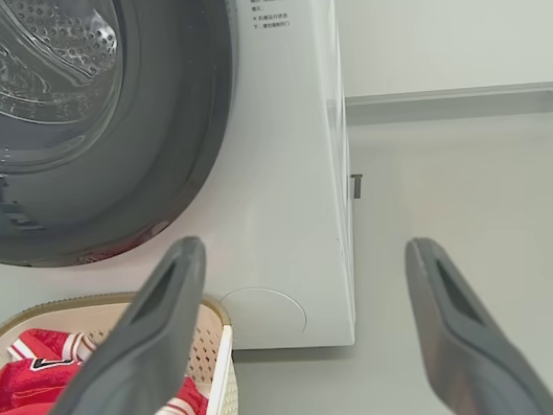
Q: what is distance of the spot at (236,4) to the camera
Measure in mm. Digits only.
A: 408
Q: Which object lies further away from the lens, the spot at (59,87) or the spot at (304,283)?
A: spot at (304,283)
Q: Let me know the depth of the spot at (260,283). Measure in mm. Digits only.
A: 572
